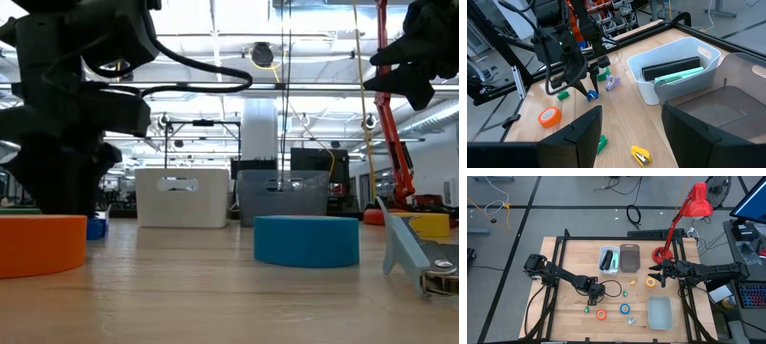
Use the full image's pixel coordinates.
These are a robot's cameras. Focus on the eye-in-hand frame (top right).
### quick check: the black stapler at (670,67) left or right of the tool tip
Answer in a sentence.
From the hand's current position, the black stapler at (670,67) is to the right.

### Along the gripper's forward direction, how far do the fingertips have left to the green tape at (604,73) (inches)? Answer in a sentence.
Along the gripper's pointing direction, the green tape at (604,73) lies ahead of the fingertips by 16.1 inches.

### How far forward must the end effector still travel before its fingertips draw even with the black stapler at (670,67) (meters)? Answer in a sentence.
The forward distance from the fingertips along the tool axis to the black stapler at (670,67) is 0.293 meters.

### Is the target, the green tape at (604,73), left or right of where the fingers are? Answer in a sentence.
Relative to my fingers, the green tape at (604,73) is on my left.

